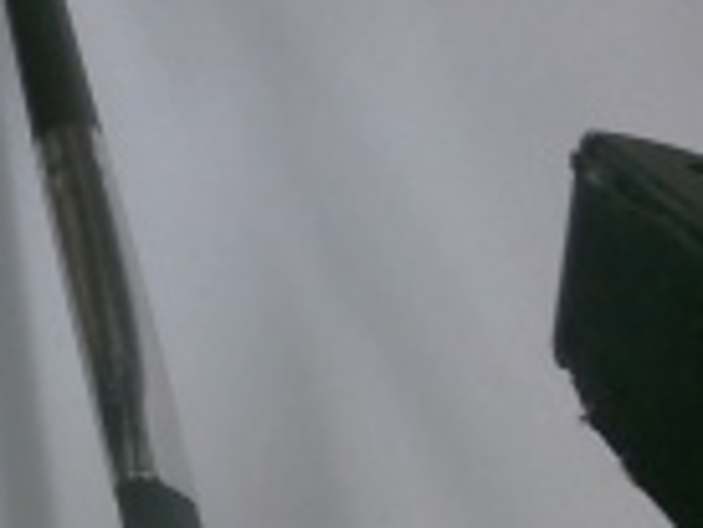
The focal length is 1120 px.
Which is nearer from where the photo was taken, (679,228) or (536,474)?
(679,228)

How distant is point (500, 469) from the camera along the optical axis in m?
0.181

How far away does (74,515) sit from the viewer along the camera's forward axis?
0.170m

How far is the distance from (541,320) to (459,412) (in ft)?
0.066

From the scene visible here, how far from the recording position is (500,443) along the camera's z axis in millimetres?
182

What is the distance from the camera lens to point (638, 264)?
9.1 centimetres

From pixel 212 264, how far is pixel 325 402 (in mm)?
28

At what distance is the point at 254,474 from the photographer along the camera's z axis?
0.575 ft

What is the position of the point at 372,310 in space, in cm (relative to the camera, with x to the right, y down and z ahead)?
(0.2, 0.7, 18.5)

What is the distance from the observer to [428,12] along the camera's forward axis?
0.201 meters

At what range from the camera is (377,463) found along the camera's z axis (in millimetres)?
178

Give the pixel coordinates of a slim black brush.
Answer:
(100,269)

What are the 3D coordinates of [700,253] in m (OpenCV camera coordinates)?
(0.023, -0.001, 0.084)

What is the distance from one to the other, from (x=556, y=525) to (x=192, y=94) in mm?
88

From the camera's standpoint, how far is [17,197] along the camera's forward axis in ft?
0.597
